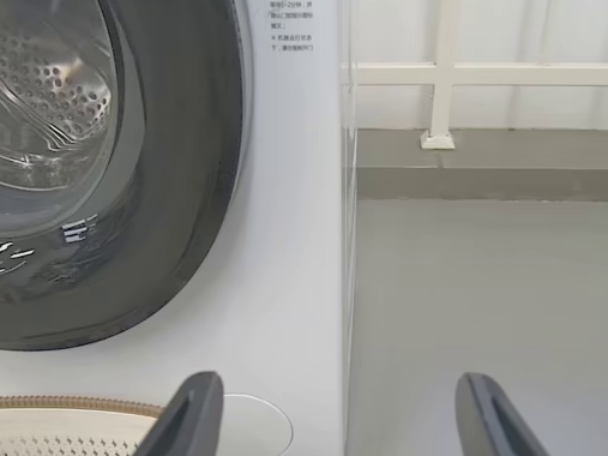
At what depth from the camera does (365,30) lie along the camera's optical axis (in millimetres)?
1278

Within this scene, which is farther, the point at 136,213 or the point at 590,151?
the point at 590,151

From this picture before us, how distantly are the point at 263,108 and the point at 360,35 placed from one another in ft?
3.018

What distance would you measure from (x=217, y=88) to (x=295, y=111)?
6.9 cm

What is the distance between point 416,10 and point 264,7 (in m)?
0.932

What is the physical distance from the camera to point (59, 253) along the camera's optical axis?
0.472m

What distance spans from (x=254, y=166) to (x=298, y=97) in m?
0.061

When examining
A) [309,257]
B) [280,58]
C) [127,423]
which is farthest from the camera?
[127,423]

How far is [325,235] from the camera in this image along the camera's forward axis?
47.3 cm

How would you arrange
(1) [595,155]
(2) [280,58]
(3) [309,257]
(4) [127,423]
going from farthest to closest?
1. (1) [595,155]
2. (4) [127,423]
3. (3) [309,257]
4. (2) [280,58]

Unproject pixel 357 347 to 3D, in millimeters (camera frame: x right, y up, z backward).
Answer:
(74, -166, -823)

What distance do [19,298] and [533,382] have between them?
59.9cm

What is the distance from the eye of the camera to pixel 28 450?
23.17 inches

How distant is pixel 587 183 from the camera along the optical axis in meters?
1.201

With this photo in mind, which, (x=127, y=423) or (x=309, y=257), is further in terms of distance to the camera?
(x=127, y=423)

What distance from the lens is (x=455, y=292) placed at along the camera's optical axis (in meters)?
0.937

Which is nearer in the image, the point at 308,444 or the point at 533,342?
the point at 308,444

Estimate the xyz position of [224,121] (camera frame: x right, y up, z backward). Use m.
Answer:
(-0.050, 0.066, -0.387)

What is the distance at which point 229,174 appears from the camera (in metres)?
0.402

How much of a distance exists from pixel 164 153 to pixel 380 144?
0.959 metres

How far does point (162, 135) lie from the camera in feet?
1.343

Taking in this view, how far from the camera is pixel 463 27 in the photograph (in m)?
1.267

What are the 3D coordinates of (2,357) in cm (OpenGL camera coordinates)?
(-29.2, -12.5, -57.4)
